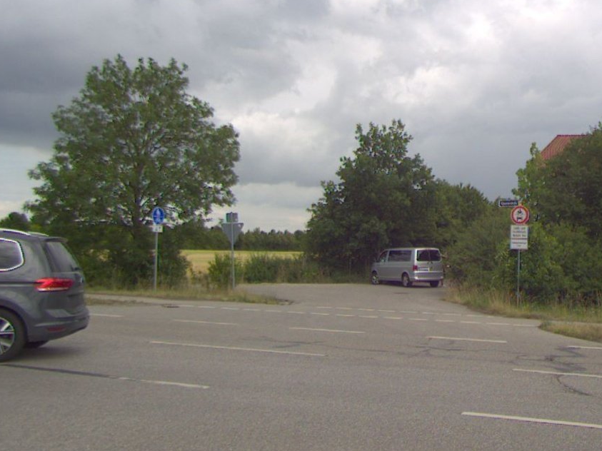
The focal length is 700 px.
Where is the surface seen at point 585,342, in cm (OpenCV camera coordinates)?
(512, 205, 1205)

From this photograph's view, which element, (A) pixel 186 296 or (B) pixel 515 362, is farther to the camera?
(A) pixel 186 296

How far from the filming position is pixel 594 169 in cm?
2636

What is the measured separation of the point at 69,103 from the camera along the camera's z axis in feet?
97.7

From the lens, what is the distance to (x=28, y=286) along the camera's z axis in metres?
9.75

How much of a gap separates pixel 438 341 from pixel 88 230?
20.1 metres

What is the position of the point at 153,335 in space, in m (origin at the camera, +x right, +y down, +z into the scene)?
(-2.35, 1.75, 12.25)

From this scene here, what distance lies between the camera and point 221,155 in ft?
104

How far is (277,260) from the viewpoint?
40.9m

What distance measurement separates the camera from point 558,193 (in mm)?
27220

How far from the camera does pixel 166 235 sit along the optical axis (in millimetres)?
28049

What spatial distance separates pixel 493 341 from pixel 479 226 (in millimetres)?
16100

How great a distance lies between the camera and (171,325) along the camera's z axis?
1403cm

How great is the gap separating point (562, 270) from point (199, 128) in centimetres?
1532

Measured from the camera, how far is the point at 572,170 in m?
26.8

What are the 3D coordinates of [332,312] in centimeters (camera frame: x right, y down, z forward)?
(82, 209, 1777)

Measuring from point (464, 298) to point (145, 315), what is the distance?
1157 cm

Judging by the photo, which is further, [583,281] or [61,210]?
[61,210]

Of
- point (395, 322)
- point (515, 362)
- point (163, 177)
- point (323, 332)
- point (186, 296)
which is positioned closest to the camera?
point (515, 362)

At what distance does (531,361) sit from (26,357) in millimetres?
6673

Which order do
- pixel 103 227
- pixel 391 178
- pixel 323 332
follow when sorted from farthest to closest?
pixel 391 178
pixel 103 227
pixel 323 332

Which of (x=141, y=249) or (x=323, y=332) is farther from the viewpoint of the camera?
(x=141, y=249)

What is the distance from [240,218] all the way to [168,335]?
1302 centimetres
